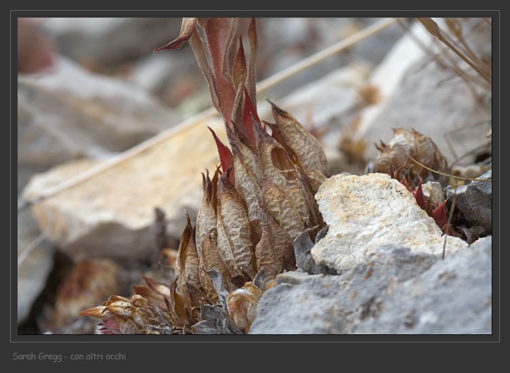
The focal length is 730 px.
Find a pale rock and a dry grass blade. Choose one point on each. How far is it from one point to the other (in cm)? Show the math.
Pale rock: at (129, 195), depth: about 18.0 cm
Dry grass blade: at (210, 113), depth: about 16.3 cm
Gap across the image: about 2.8 cm
Depth gap = 18.0 - 16.3 = 1.7 cm
Total distance = sqrt(gap across the image^2 + depth gap^2) = sqrt(2.8^2 + 1.7^2) = 3.3 cm
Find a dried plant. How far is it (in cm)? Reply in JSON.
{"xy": [237, 197], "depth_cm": 10.7}
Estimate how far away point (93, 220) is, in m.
0.17
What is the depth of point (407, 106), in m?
0.17
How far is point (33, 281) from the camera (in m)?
0.17
